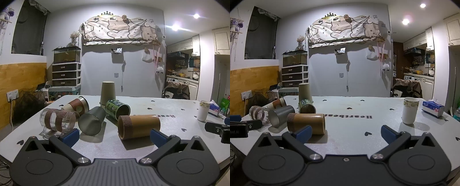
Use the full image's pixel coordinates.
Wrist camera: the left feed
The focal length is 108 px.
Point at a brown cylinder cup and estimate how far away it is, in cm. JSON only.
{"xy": [139, 126], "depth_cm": 28.5}
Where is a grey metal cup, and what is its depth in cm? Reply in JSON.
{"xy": [92, 121], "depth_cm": 30.7}
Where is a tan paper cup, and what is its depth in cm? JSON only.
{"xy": [108, 93], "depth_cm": 46.8}
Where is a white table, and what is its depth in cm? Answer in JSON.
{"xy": [165, 109], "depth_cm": 56.8}
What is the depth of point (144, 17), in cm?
104.2
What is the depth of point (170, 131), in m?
0.344
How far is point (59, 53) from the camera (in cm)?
104.0
